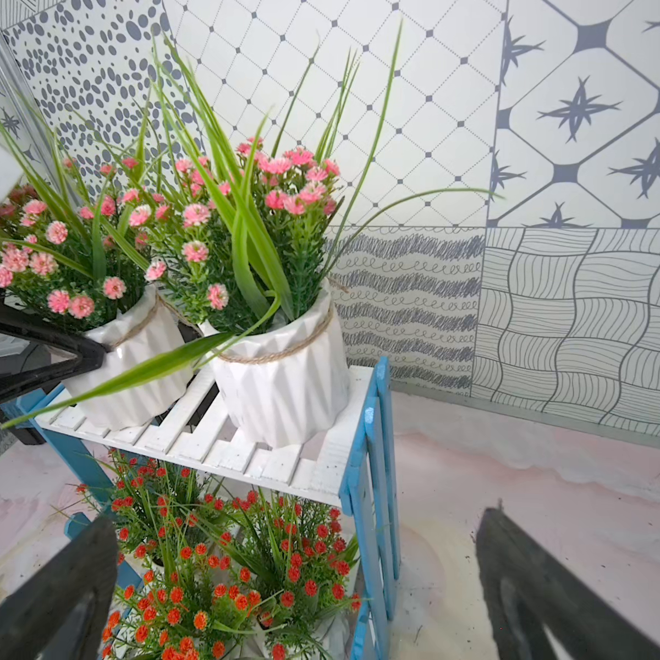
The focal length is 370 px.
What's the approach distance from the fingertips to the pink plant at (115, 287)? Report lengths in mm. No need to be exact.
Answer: 150
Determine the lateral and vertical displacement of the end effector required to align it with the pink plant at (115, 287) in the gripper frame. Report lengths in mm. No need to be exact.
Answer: 111 to the left, 5 up
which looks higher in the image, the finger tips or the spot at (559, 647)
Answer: the finger tips
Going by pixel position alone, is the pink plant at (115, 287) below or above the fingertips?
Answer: above
